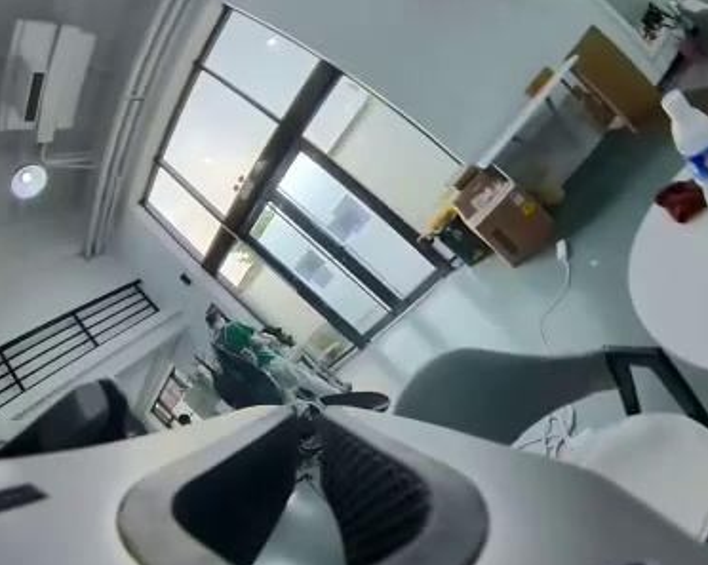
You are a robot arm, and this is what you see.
Question: Find the distance between the spot at pixel x=345, y=352 and the camera. [feet] Round it. Leave out the unit.
Answer: 14

Question: From the camera's point of view, is the spot at pixel x=54, y=263 more than 4.9 ft away? Yes or no?
Answer: yes

Question: How far back from the lens is the spot at pixel x=269, y=292, in feet? Round it. Leave out the unit.
Answer: 13

Question: Compute the depth of the spot at pixel x=231, y=155 in camera coordinates. [feet] Round it. Leave out the unit.
Answer: 11

